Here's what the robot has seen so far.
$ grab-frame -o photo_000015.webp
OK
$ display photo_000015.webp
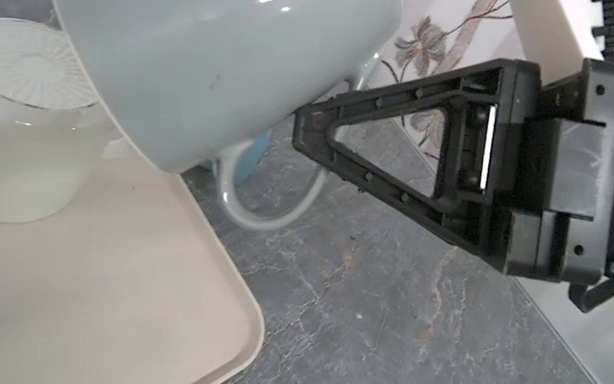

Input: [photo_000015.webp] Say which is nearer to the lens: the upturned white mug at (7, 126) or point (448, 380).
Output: The upturned white mug at (7, 126), I think.
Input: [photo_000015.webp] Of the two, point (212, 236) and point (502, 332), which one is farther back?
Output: The farther one is point (502, 332).
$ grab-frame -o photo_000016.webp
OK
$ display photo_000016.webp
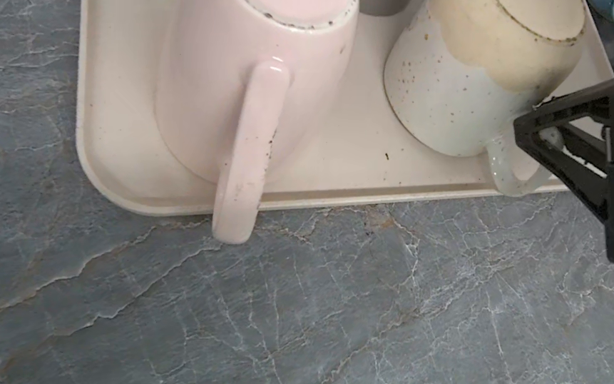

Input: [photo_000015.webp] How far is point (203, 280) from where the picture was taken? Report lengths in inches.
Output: Approximately 14.5 inches.
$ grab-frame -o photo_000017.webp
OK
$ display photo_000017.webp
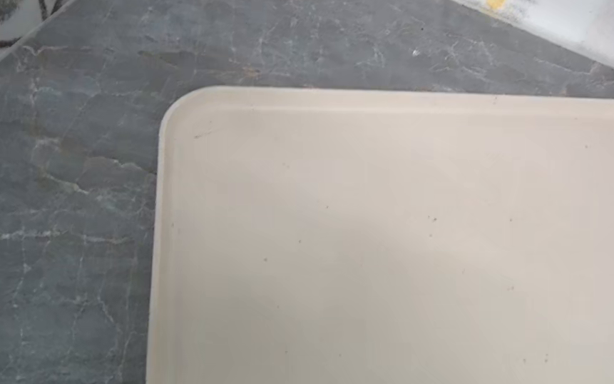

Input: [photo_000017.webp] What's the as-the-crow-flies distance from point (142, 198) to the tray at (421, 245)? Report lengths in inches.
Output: It's about 6.0 inches.
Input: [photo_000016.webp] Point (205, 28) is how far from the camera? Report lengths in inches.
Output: About 6.8 inches from the camera.
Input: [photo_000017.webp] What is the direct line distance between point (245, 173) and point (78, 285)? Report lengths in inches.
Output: Just about 3.7 inches.
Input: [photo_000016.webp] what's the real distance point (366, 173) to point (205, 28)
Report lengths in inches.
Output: Approximately 5.2 inches.
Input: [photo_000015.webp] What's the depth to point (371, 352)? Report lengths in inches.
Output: 16.1 inches from the camera.
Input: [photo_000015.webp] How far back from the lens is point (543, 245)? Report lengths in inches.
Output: 5.4 inches from the camera.
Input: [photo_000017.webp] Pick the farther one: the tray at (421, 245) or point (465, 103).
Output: Point (465, 103), I'd say.
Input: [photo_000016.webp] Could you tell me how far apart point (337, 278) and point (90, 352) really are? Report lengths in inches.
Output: Approximately 4.3 inches.
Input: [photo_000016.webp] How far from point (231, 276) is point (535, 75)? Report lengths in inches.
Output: About 6.9 inches, straight-line.
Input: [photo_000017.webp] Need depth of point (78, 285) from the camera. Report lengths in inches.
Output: Depth: 9.5 inches.
